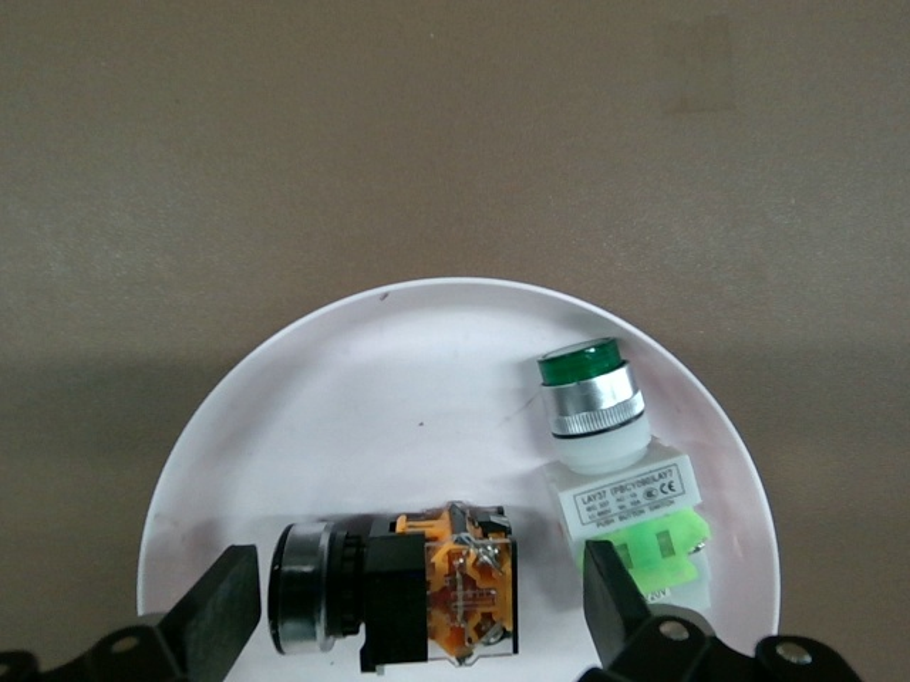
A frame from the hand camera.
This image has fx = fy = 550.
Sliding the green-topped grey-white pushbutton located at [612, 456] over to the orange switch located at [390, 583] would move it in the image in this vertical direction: down.
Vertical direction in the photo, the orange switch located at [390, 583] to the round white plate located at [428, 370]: up.
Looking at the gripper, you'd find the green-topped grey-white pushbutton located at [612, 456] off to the right in this shot.
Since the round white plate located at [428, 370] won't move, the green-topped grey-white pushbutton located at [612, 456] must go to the left in the image to meet it.
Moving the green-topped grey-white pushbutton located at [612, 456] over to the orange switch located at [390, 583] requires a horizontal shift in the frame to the left.
